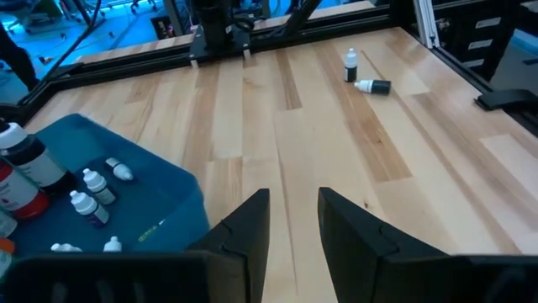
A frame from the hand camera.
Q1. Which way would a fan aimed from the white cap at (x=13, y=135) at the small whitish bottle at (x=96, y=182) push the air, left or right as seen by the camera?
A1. Right.

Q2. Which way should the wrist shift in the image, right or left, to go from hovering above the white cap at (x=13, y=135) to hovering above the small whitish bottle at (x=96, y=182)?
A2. Right.

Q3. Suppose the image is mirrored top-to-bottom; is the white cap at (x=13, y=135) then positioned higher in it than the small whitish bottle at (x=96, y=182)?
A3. No.

